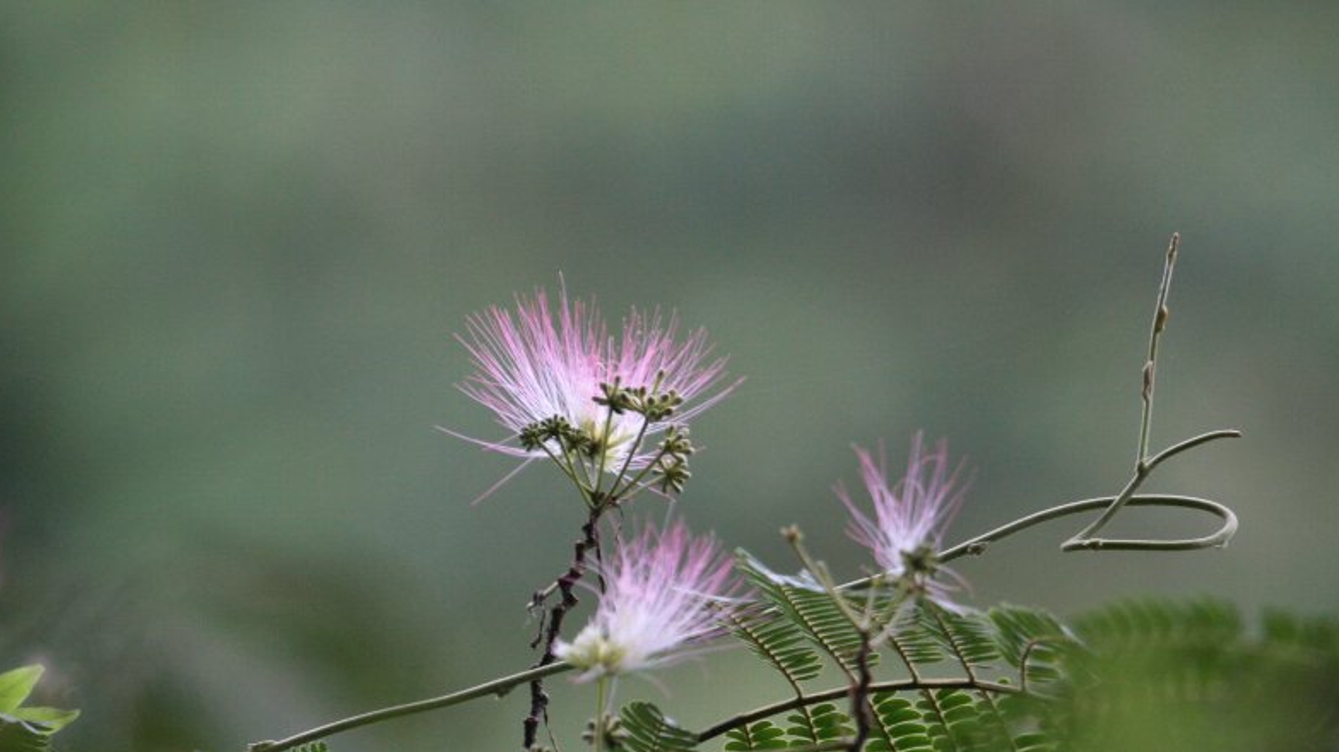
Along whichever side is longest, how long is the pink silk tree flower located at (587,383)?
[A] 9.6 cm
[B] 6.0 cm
B

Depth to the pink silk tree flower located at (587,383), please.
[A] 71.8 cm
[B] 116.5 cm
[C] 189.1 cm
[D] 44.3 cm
A

